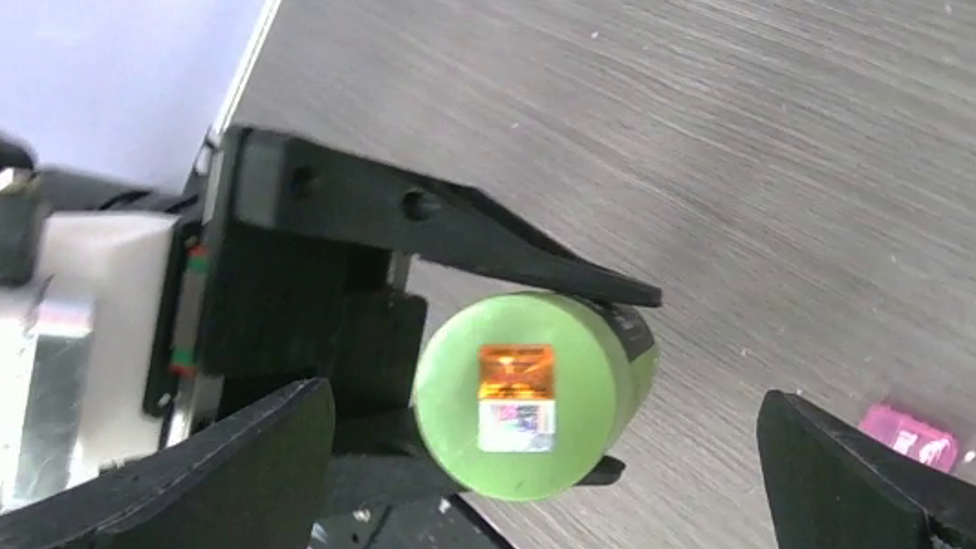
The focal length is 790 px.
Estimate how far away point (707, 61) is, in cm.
43.4
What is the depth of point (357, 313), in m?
0.238
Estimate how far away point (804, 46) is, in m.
0.406
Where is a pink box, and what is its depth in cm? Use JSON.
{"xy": [929, 440], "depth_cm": 34.1}
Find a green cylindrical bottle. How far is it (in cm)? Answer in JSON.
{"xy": [535, 370], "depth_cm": 18.6}
